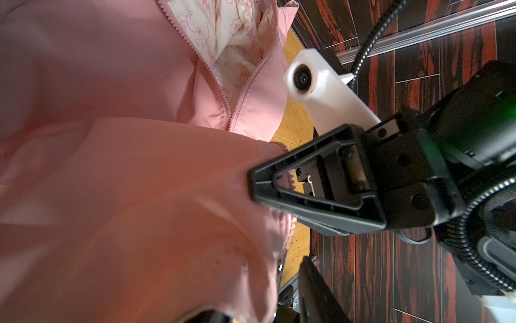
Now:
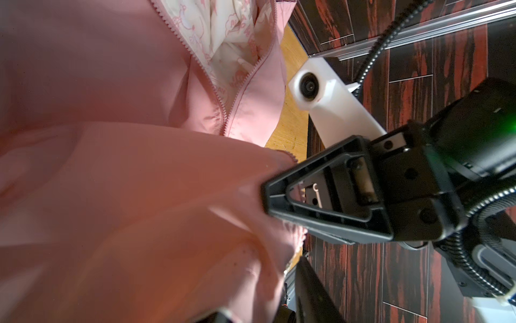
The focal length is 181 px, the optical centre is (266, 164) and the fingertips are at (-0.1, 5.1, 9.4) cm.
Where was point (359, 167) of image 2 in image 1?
[351, 155]
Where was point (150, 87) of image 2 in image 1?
[159, 86]
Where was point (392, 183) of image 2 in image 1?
[385, 170]
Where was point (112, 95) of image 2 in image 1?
[125, 92]
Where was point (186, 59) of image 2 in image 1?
[192, 61]
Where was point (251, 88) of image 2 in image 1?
[254, 87]
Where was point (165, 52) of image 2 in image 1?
[173, 55]
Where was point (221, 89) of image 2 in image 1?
[225, 89]
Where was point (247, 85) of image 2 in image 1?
[250, 84]
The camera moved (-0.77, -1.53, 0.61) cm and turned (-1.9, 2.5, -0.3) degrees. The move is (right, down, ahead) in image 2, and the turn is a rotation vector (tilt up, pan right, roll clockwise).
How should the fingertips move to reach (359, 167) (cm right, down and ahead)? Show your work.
Match in image 1: (351, 155)
Lens distortion: small
Without the rotation = (351, 155) rotated by (1.9, -2.5, 0.3) degrees = (342, 150)
Disparity in x = 342 - 359 = -17 px
Pixels from centre = 342 - 266 = 76 px
Depth = (focal length * move right - pixels from centre * move ahead) / disparity = (181 * (-0.77) - 76 * 0.61) / (-17) = (-139.37 - 46.36) / (-17) = -185.73 / (-17) = 10.9 cm
Right of the camera = (x - centre x) * depth / focal length = (359 - 266) * 10.9 / 181 = 5.6 cm
Down from the camera = (y - centre y) * depth / focal length = (167 - 164) * 10.9 / 181 = 0.2 cm
Offset = (right, down, depth) - fingertips = (5.6, 0.2, 10.9) - (-0.1, 5.1, 9.4) = (5.7, -4.9, 1.5) cm
Would the fingertips close on that exact spot? no
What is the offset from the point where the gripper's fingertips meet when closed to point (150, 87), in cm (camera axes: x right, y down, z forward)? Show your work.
Match in image 1: (159, 86)
Lens distortion: small
Without the rotation = (159, 86) rotated by (1.9, -2.5, 0.3) degrees = (147, 76)
Disparity in y = 76 - 87 = -11 px
Pixels from centre = 76 - 164 = -88 px
Depth = (focal length * move down - pixels from centre * move ahead) / disparity = (181 * (-1.53) - (-88) * 0.61) / (-11) = (-276.93 - (-53.68)) / (-11) = -223.25 / (-11) = 20.3 cm
Right of the camera ~ -13.1 cm
Down from the camera ~ -8.1 cm
Offset = (right, down, depth) - fingertips = (-13.1, -8.1, 20.3) - (-0.1, 5.1, 9.4) = (-13.0, -13.2, 10.9) cm
Would the fingertips close on that exact spot? no
